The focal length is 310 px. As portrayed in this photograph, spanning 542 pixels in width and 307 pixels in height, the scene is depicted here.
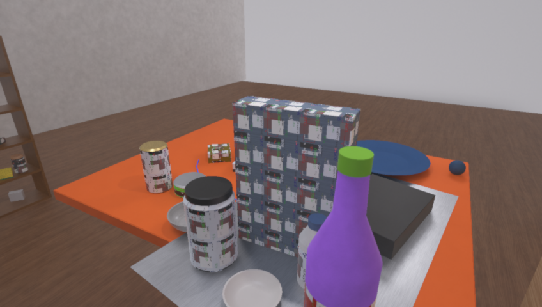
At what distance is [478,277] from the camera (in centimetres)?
144.9

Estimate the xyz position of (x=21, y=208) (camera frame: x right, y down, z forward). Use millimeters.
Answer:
(-1545, 342, 1943)

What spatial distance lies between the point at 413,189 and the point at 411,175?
0.176 m

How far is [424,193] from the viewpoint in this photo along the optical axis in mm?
721

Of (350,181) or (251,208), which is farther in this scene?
(251,208)

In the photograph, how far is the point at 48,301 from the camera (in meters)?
1.316

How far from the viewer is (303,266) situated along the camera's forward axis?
0.501 m

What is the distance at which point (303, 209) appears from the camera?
54.0 centimetres

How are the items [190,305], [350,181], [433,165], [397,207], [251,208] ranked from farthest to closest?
[433,165] > [397,207] > [251,208] > [190,305] > [350,181]

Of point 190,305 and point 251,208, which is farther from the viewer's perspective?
point 251,208

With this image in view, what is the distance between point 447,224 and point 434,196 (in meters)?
0.065

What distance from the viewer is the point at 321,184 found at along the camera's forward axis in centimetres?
50.8

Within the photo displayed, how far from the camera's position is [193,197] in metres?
0.494

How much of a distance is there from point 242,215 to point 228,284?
0.138m

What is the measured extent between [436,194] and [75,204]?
0.907 metres

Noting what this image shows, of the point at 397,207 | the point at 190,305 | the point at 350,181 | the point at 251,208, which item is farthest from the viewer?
the point at 397,207

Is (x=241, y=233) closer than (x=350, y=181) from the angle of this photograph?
No

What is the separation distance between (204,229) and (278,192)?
5.50 inches

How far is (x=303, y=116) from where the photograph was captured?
0.479m

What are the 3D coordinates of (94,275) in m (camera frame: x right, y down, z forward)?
(-0.812, 0.564, 1.447)

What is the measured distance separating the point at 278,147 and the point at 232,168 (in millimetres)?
412

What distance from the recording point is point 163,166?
77.7 cm

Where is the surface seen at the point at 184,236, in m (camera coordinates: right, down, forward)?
(-0.177, 0.170, 0.640)
